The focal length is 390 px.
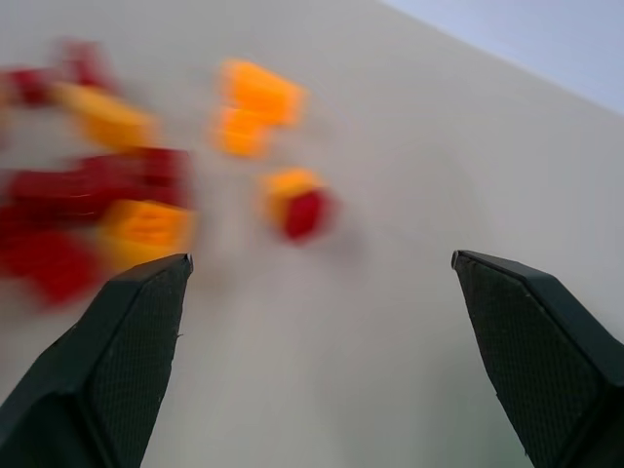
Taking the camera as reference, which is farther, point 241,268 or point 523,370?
point 241,268

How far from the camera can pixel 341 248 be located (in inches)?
9.24

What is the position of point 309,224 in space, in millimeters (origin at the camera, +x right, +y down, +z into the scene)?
(2, -5, 227)

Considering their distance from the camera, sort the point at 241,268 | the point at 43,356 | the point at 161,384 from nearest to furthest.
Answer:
the point at 43,356, the point at 161,384, the point at 241,268

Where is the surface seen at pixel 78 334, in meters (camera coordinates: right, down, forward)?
(-0.037, 0.016, 0.062)

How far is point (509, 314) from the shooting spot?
0.078 m

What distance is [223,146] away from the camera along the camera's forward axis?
263 millimetres

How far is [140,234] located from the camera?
183mm

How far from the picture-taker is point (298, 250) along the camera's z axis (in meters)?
0.227

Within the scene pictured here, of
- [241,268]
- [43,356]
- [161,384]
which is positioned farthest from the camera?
[241,268]

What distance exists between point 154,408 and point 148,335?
1.5cm

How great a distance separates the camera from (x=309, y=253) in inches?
8.95

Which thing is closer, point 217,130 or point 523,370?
point 523,370

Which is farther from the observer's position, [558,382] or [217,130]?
[217,130]

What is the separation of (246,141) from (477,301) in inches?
8.32

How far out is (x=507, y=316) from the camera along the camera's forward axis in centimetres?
7.9

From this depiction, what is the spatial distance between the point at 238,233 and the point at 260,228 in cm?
1.4

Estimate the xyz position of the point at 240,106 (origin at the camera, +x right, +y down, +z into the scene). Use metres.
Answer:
(-0.047, -0.089, 0.269)

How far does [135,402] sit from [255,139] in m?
0.228

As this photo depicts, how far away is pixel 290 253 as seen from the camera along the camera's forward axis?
225 millimetres

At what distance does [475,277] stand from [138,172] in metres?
0.179

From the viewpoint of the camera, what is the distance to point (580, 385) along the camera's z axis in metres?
0.060

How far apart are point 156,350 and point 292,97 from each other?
233 millimetres
